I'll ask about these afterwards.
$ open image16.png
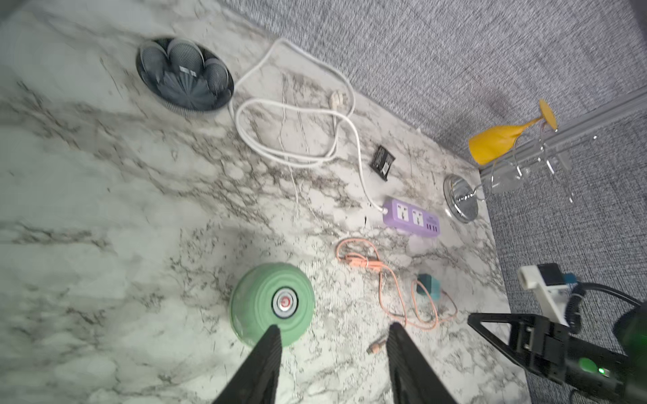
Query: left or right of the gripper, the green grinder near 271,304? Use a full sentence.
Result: Measured against the claw, the green grinder near 271,304 lies left.
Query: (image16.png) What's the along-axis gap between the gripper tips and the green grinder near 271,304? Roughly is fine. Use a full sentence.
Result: Counting only the direction the gripper points, the green grinder near 271,304 is ahead of the jaw tips by 9 cm.
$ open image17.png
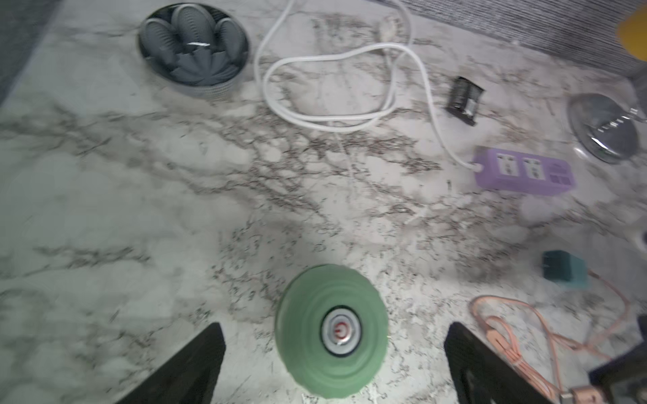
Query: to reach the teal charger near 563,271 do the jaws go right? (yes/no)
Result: yes
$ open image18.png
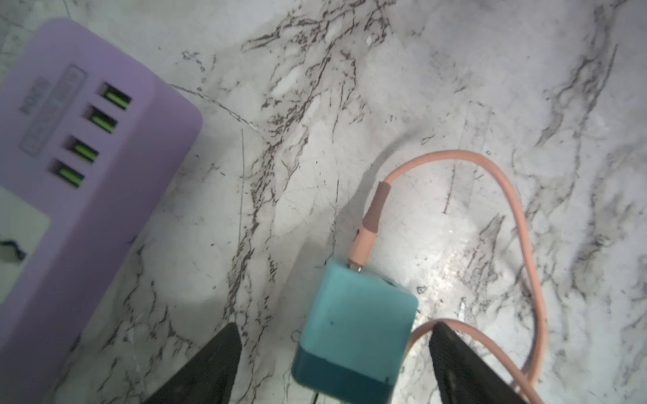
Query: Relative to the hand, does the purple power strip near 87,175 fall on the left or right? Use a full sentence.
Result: The purple power strip near 87,175 lies to the gripper's left.
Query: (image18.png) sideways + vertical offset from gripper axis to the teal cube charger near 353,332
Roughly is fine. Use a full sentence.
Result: For a straight-on approach to the teal cube charger near 353,332, shift the end effector 1 cm to the right and 1 cm up.
